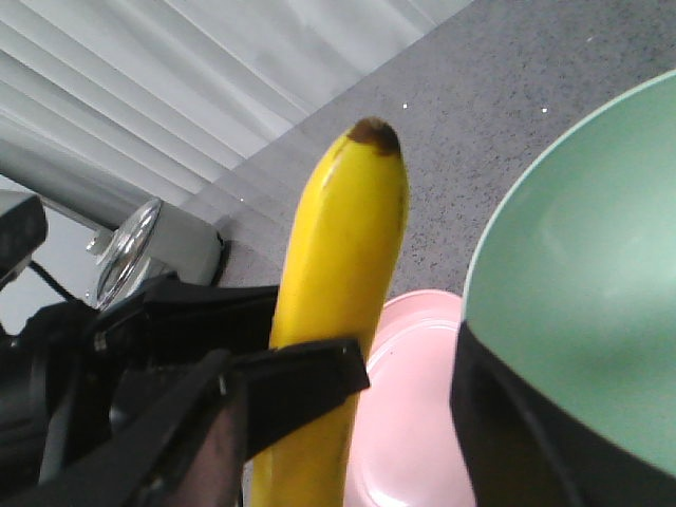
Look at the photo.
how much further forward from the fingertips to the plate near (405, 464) About 0.20 meters along the axis.
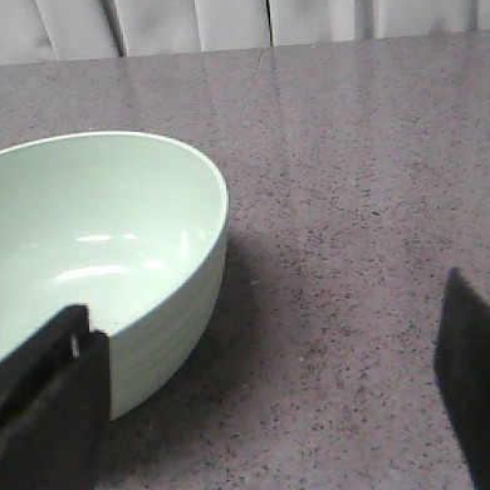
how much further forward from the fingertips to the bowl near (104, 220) About 0.27 meters along the axis.
